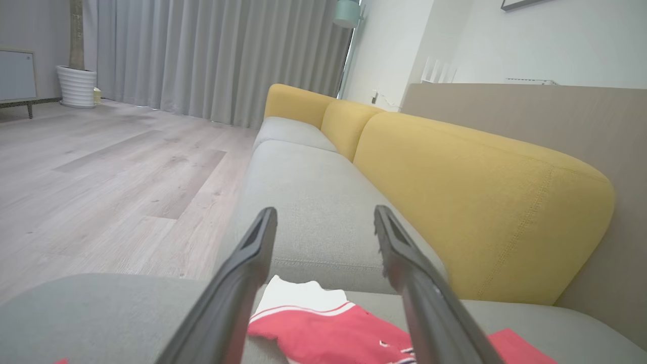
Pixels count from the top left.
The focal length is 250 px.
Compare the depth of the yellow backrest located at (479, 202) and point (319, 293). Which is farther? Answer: the yellow backrest located at (479, 202)
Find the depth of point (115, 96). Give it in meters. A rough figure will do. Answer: 3.02 m
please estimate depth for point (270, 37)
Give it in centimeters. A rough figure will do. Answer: 311 cm
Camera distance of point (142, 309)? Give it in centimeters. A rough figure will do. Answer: 30 cm
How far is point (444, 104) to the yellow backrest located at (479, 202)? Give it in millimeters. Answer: 898 mm
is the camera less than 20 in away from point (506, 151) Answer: no
